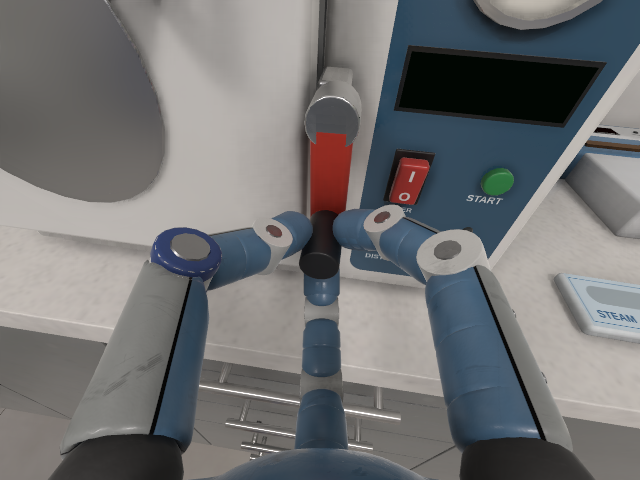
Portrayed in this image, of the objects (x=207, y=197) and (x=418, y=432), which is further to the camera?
(x=418, y=432)

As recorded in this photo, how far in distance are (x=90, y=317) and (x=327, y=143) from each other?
0.759 feet

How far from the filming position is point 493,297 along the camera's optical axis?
64mm

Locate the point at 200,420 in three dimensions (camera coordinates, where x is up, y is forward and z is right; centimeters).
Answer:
(-36.9, 57.5, -24.5)

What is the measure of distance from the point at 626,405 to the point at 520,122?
0.210 meters

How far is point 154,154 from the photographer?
0.479ft

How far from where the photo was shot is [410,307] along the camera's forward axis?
24.0 centimetres

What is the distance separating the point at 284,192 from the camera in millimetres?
154

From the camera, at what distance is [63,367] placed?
0.443m

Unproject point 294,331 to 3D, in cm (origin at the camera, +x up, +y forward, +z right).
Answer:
(-7.1, 21.8, -2.0)

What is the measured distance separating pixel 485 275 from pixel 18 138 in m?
0.227

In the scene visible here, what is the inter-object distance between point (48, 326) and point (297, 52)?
10.98 inches

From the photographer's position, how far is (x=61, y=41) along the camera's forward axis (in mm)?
115

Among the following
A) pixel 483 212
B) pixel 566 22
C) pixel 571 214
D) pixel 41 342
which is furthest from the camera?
pixel 41 342

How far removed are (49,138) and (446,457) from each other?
0.689 m

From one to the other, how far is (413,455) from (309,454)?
2.167 ft

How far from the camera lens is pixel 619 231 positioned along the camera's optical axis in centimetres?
31.6

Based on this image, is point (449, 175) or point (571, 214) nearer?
point (449, 175)

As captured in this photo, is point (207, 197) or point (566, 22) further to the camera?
point (207, 197)

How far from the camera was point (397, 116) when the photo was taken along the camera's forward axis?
0.482ft

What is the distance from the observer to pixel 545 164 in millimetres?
154

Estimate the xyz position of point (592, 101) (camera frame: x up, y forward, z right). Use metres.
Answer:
(0.065, 0.131, 0.127)

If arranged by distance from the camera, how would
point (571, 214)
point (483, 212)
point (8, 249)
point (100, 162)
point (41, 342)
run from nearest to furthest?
point (100, 162) < point (483, 212) < point (8, 249) < point (571, 214) < point (41, 342)
